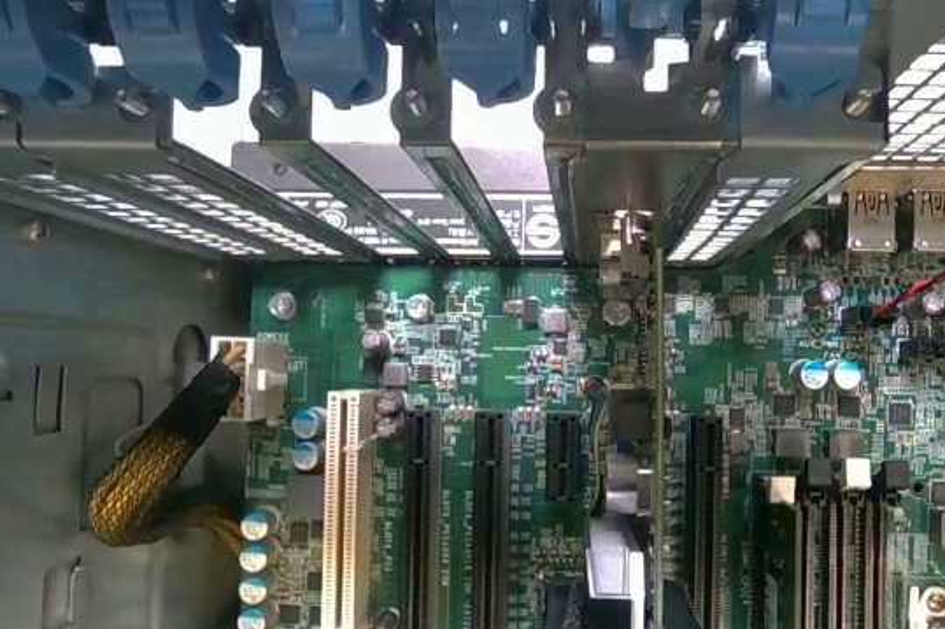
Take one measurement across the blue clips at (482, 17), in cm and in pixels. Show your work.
True size: about 1.2 cm
Endpoints: (435, 21), (530, 13)
Apparent size = sqrt((530 - 435)^2 + (21 - 13)^2) = 95 px
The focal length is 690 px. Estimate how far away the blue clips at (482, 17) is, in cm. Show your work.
Depth = focal length * true size / apparent size = 690 * 1.2 / 95 = 8.7 cm
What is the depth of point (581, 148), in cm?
9.8
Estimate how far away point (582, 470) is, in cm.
20.2
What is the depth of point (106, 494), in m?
0.138
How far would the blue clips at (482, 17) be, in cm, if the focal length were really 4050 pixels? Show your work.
Depth = focal length * true size / apparent size = 4050 * 1.2 / 95 = 51.2 cm
